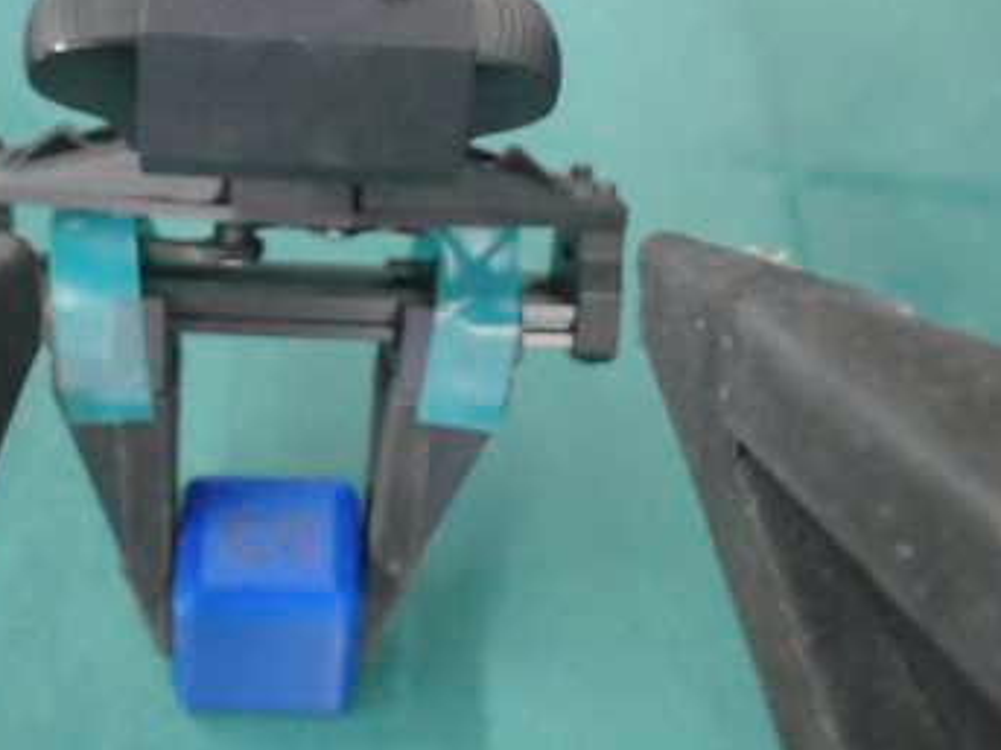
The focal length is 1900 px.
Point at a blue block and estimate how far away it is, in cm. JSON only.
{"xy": [269, 553], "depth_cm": 39.4}
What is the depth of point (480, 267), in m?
0.358
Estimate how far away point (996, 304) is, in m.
0.548
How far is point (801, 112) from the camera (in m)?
0.607
